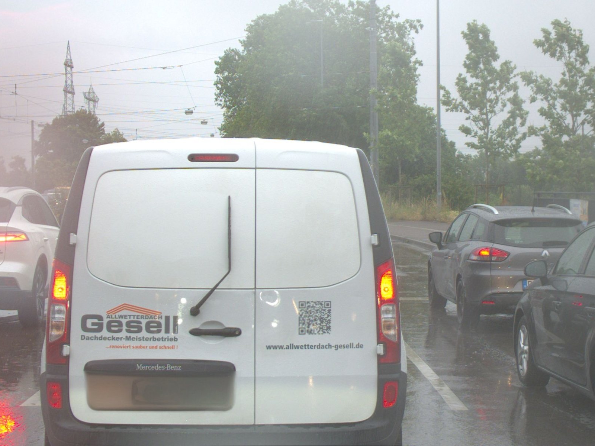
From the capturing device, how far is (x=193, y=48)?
572 centimetres

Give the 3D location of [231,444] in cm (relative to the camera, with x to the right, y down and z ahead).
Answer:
(-30, 99, 575)

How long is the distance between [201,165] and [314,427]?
1.29 meters

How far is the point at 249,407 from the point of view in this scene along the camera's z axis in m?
5.74

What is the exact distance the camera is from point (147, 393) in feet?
18.8

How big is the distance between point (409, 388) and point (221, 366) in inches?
34.0

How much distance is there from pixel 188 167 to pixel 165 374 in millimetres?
939

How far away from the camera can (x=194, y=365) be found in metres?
5.77

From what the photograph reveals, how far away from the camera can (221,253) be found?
5789 mm

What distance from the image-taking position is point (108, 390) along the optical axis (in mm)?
5793

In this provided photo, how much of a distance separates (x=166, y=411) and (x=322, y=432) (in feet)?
2.34

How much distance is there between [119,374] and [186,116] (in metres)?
1.21

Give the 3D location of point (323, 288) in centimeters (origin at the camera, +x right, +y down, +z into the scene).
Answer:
(12, 30, 577)

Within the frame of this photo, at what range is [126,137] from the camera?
5774 mm

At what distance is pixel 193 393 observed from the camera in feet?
18.8

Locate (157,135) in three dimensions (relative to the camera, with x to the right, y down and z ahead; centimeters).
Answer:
(-64, -40, 579)

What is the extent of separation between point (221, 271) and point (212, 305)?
16cm

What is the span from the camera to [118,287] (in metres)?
5.79
